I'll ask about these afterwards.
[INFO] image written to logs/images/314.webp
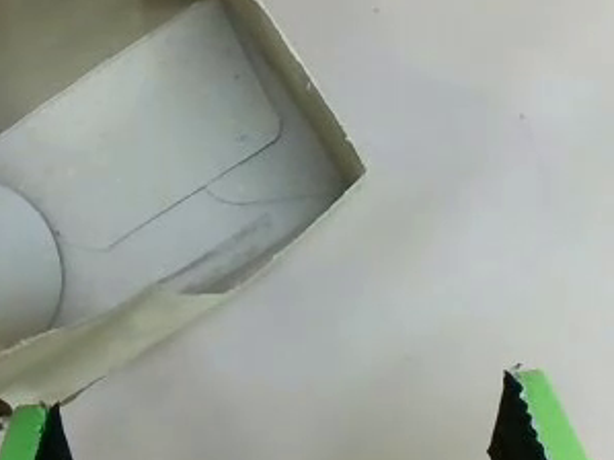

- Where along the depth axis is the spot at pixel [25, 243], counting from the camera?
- About 22.6 cm.
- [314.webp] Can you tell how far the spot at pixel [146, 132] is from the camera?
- About 24.8 cm.
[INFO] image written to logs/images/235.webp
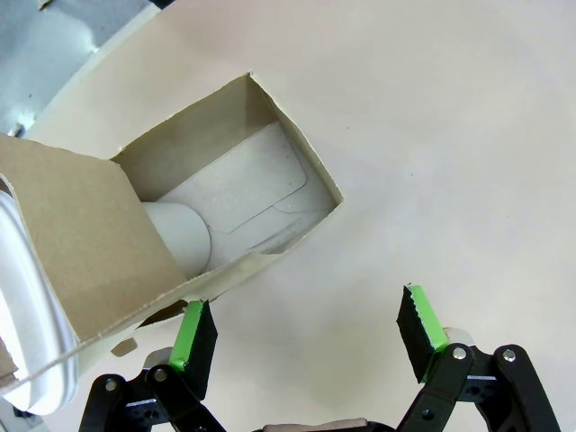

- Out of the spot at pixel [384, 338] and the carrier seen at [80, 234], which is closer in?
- The carrier seen at [80, 234].
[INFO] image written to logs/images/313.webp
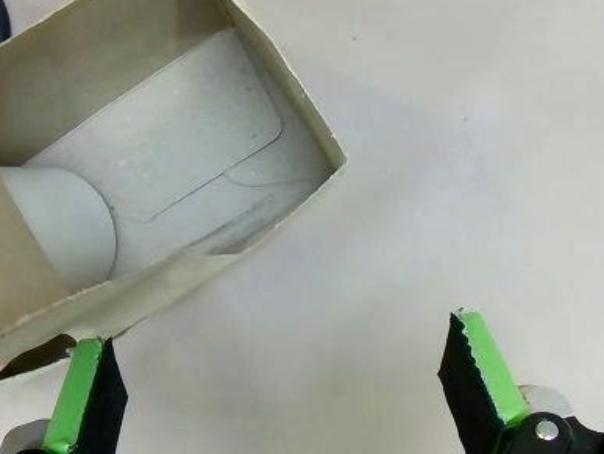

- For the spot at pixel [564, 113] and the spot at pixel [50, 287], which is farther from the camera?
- The spot at pixel [564, 113].
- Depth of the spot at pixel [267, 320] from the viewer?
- About 24.3 cm.
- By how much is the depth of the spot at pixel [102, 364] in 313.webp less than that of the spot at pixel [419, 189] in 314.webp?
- 12.3 cm.
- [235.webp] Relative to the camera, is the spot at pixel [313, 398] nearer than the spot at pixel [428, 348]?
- No.
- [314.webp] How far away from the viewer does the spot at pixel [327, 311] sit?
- About 24.2 cm.
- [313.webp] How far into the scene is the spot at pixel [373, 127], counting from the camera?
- About 24.1 cm.
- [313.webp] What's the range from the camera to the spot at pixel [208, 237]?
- About 24.5 cm.
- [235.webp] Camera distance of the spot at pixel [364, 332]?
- About 23.3 cm.
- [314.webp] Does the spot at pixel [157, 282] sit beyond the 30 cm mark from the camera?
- No.
